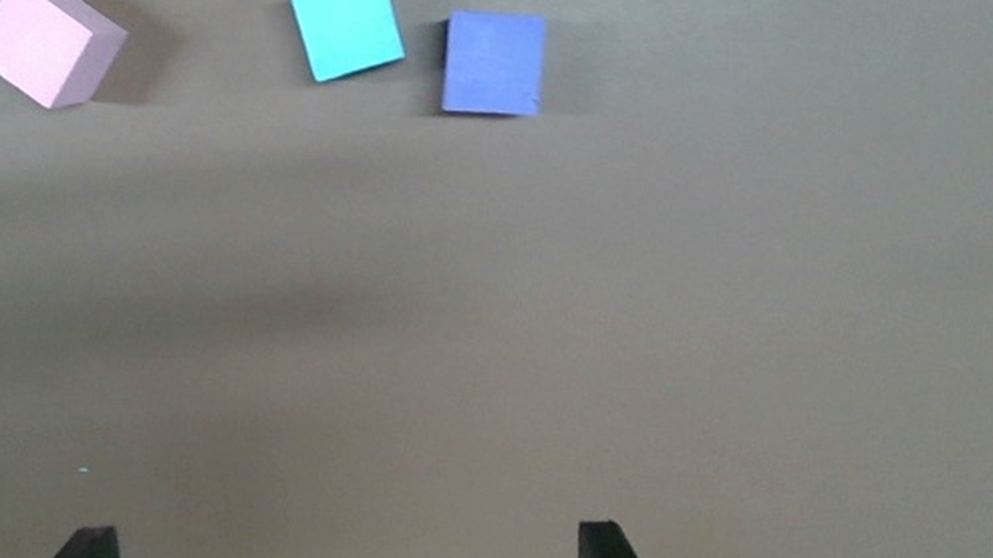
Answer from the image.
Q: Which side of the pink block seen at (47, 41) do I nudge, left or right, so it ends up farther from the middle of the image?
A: right
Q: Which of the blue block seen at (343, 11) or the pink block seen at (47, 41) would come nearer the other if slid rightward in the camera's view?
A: the pink block
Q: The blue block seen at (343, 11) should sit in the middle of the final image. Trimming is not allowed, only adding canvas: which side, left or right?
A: left
